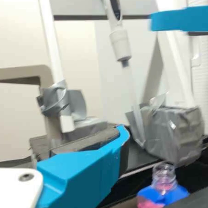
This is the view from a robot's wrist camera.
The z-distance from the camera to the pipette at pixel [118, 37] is three hundred fifty-five millimetres.
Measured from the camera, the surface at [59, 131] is three hundred sixty-three millimetres away.
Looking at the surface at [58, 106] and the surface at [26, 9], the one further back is the surface at [26, 9].
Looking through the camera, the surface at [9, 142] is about nine hundred seventy-eight millimetres away.
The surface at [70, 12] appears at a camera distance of four hundred two millimetres.
